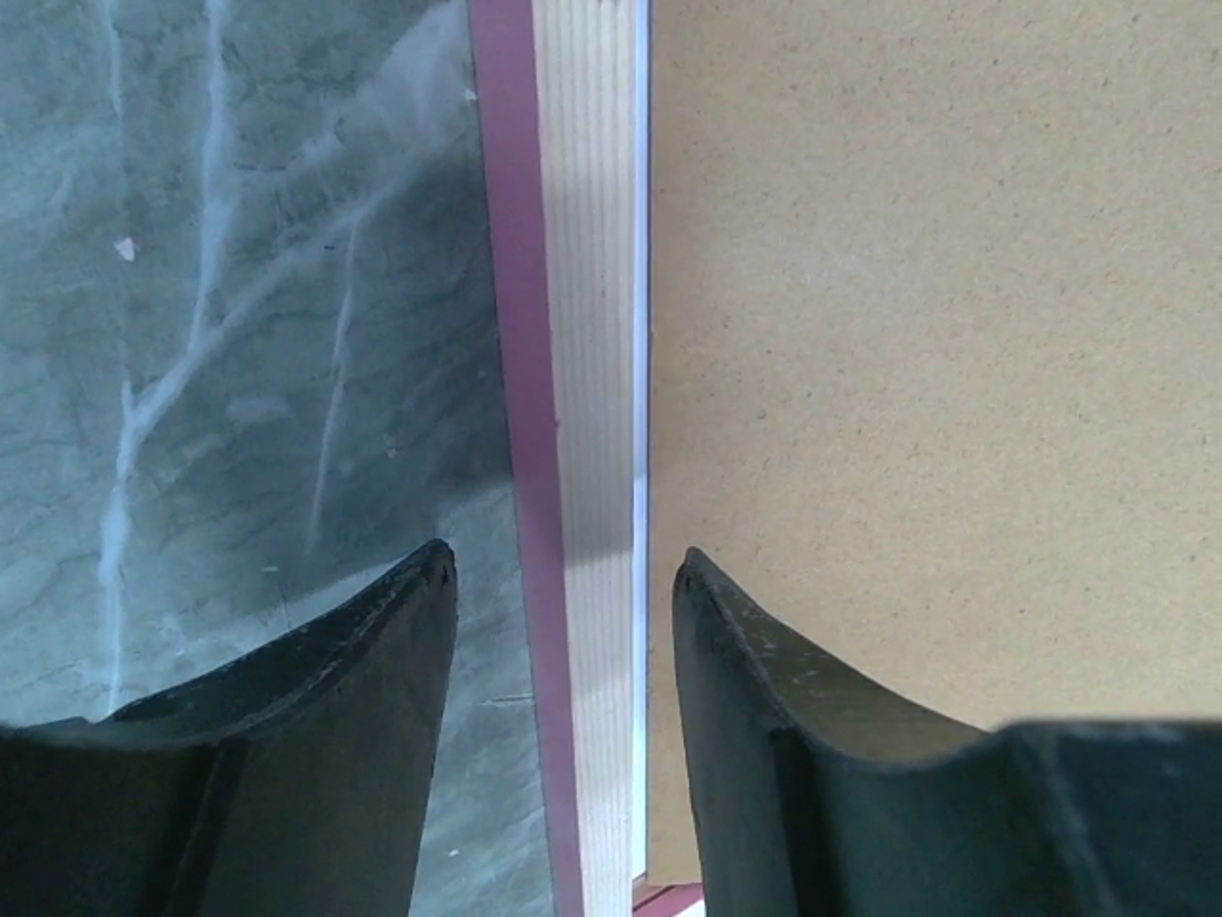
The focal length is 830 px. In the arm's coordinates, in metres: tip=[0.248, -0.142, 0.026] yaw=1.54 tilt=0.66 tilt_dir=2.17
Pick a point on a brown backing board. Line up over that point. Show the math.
Brown backing board: pixel (1030, 214)
Going straight down, the gripper lands at: (522, 517)
Gap right in the picture ≈ 0.102 m
Gap up in the picture ≈ 0.052 m
Picture right, in the arm's axes = (cos(yaw), sin(yaw)) = (cos(1.54), sin(1.54)) = (0.031, 1.000)
Picture up, in the arm's axes = (-sin(yaw), cos(yaw)) = (-1.000, 0.031)
Move = gap right · picture right + gap up · picture up = 0.102 · (0.031, 1.000) + 0.052 · (-1.000, 0.031) = (-0.049, 0.104) m
New position = tip + move = (0.248, -0.142) + (-0.049, 0.104) = (0.199, -0.038) m
Length of the move = √((-0.049)² + 0.104²) = 0.115 m
Lined up already (within 0.02 m)? 0.115 ≥ 0.02, so no
